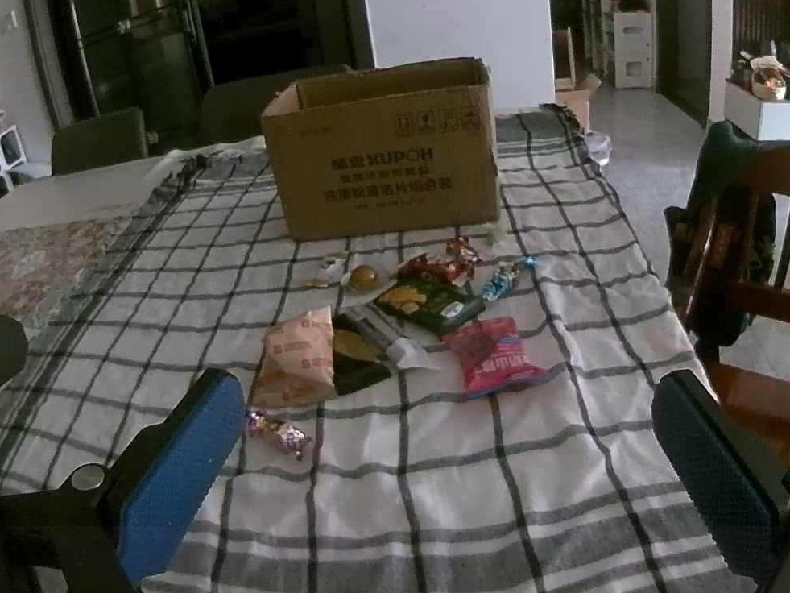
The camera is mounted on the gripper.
> Is the brown cardboard box @ (376, 151) too wide to fit in the gripper, which opens to 40cm? (Y/N)
N.
> How far should the brown cardboard box @ (376, 151) move left/right, up/down and forward/back, in the camera's frame, to reach where the red-pink snack bag @ (488, 346) is?
10.1cm right, 16.0cm down, 14.8cm back.
